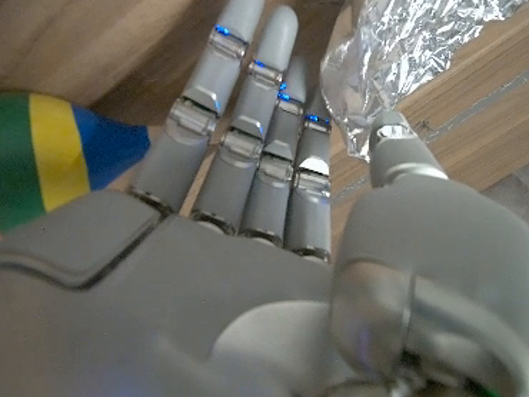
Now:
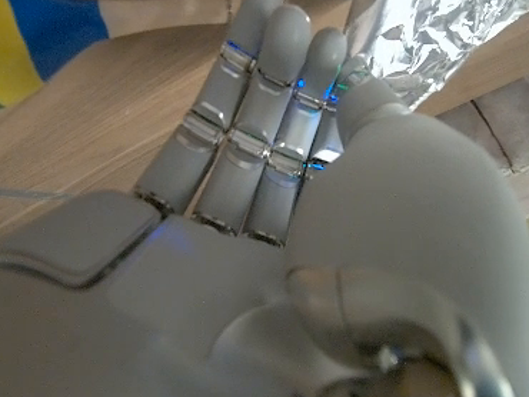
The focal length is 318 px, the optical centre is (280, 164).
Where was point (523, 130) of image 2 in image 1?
[528, 223]
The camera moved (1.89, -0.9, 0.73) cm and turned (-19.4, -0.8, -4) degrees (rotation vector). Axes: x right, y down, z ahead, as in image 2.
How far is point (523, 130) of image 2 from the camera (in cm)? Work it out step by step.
Match in image 1: (528, 223)
Lens distortion: small
With the camera's turn undone = (528, 223) rotated by (19.4, 0.8, 4) degrees = (531, 132)
Shift in x = 531 - 523 = 8 px, too small to triangulate
Depth by eye ≈ 47.4 cm
